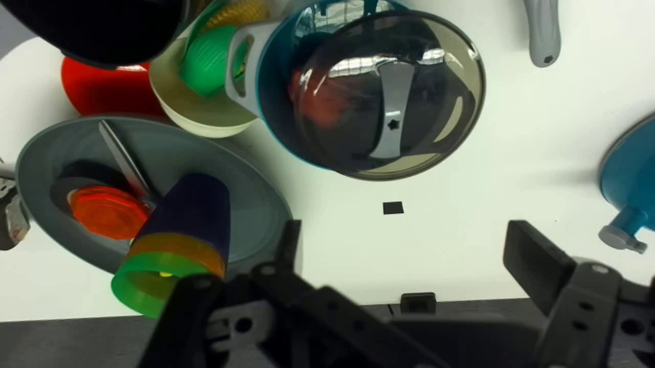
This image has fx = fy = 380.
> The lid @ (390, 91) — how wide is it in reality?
107 millimeters
